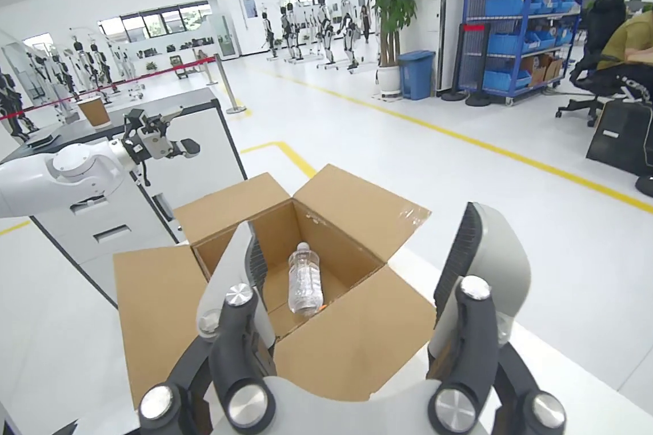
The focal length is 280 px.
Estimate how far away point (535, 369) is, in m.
0.43
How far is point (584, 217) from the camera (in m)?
1.63
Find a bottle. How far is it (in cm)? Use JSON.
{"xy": [303, 282], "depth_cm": 55.5}
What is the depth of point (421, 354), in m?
0.47
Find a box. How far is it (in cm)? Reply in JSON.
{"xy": [337, 340], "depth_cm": 34.4}
